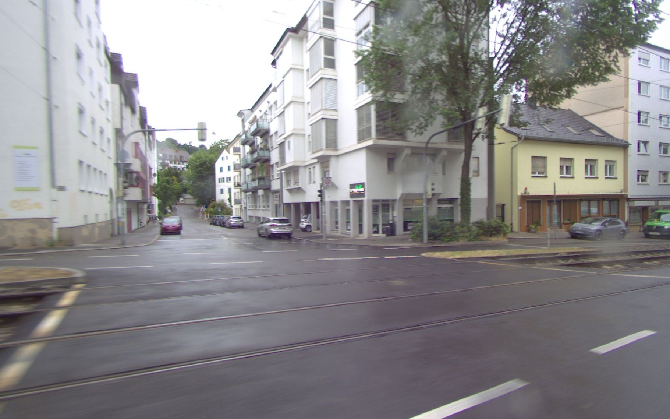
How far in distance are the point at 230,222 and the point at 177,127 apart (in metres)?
24.8

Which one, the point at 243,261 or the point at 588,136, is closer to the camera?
the point at 243,261

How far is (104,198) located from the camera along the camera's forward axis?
2487 centimetres

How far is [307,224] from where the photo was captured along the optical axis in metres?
31.8

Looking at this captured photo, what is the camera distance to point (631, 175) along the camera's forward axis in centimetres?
3339

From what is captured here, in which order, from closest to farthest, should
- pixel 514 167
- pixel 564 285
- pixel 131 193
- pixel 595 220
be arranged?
pixel 564 285 < pixel 595 220 < pixel 514 167 < pixel 131 193

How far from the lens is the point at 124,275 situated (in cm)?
802

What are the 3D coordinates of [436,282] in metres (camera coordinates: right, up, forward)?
(2.12, -1.45, 7.47)

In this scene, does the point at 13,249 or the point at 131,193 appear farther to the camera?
the point at 131,193

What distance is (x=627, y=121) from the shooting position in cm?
3289

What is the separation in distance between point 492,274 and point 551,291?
1.78 meters

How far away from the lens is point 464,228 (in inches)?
789

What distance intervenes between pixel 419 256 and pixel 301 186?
69.6 ft

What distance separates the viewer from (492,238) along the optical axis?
20200 millimetres

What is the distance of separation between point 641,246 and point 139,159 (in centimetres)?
4460

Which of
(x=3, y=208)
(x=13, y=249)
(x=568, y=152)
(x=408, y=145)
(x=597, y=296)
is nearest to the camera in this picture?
(x=597, y=296)

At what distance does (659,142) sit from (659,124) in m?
1.76

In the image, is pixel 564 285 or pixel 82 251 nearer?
pixel 564 285

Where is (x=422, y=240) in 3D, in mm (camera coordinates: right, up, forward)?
(4597, -1568, 18977)

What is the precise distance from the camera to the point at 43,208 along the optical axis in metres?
15.8

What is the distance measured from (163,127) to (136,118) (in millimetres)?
22130

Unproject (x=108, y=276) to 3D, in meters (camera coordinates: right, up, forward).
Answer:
(-4.96, -1.41, 8.02)

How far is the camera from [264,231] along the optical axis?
2592cm
